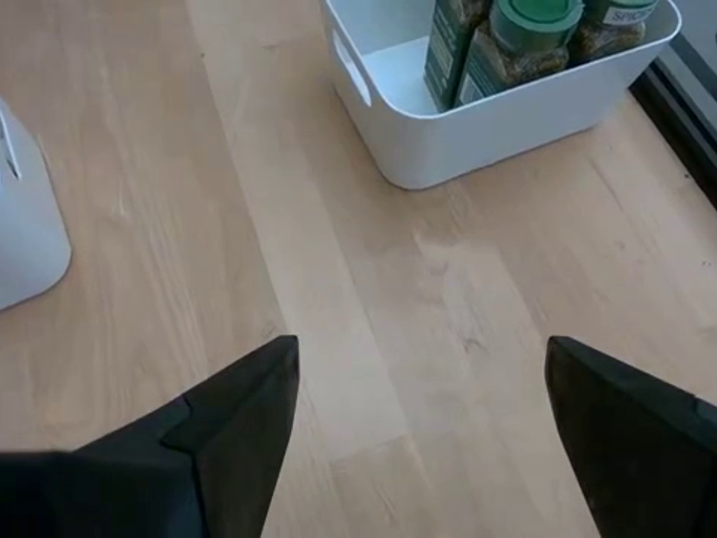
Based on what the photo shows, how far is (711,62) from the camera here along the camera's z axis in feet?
5.046

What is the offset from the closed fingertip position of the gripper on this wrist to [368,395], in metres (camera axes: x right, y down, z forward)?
(-0.009, 0.051, 0.161)

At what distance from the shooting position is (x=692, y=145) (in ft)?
1.073

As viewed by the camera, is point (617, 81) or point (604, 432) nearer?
point (604, 432)

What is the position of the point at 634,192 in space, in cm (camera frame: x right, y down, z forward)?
(19.1, -5.3, 32.5)

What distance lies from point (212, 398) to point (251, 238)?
0.790 ft

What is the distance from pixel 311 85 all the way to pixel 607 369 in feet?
1.068

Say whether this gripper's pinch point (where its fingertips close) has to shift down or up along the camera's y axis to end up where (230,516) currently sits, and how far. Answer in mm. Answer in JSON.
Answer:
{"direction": "down", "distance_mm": 17}

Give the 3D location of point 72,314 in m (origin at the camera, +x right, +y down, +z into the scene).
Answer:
(-0.166, 0.027, 0.287)

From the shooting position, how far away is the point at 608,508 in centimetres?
8.0

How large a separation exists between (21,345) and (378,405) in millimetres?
204

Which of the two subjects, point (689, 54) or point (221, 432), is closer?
point (221, 432)

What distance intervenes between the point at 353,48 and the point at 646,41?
0.583 ft

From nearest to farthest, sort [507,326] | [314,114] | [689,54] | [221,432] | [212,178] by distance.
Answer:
1. [221,432]
2. [507,326]
3. [212,178]
4. [314,114]
5. [689,54]

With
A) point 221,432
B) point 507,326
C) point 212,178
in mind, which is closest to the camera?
point 221,432

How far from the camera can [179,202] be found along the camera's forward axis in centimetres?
31.8

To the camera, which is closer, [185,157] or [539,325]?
[539,325]

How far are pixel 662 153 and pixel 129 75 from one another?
393mm

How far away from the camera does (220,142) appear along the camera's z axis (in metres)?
0.337

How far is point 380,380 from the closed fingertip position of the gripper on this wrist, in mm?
170

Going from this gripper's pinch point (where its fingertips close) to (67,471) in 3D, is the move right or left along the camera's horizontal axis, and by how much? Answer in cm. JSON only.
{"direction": "left", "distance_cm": 3.9}

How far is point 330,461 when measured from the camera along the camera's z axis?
25.5 centimetres

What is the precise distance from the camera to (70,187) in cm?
32.1

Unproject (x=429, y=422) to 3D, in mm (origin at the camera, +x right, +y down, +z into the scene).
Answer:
(39, 84, 263)

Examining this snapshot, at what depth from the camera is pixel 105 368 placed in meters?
0.274

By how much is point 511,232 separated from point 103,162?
275 millimetres

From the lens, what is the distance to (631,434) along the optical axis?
73 mm
